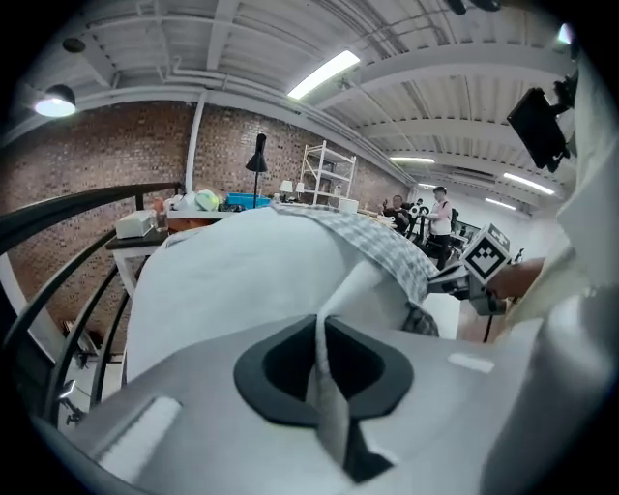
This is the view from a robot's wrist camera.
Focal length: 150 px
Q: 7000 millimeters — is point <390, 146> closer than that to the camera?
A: yes
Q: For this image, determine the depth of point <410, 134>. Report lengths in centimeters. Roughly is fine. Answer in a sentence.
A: Point <410, 134> sits 233 centimeters from the camera.
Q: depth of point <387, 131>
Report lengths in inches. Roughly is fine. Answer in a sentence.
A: Looking through the camera, point <387, 131> is about 104 inches away.
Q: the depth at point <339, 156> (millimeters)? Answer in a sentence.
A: The camera sees point <339, 156> at a depth of 2724 millimeters.
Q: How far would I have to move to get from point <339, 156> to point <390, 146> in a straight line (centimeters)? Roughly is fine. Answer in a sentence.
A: The actual distance between point <339, 156> and point <390, 146> is close to 243 centimeters.
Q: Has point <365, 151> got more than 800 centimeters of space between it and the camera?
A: no
